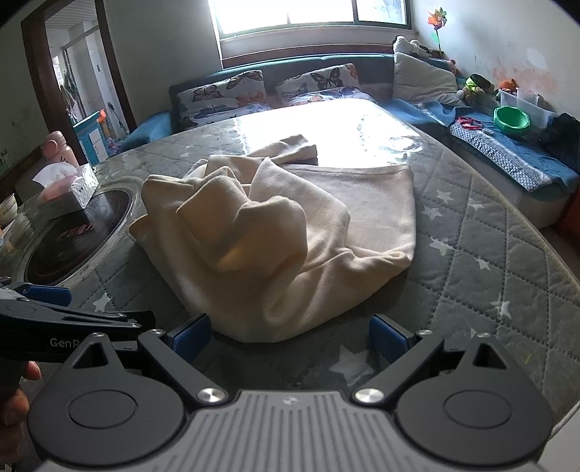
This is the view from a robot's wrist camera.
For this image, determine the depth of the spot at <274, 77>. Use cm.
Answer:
Around 157.3 cm
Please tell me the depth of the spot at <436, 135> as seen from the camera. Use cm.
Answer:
Around 132.6 cm
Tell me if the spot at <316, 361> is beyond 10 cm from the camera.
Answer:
Yes
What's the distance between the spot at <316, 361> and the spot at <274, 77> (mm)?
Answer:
Around 1908 mm
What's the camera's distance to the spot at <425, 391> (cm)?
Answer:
Around 5.3 cm
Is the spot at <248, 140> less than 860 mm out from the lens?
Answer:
Yes
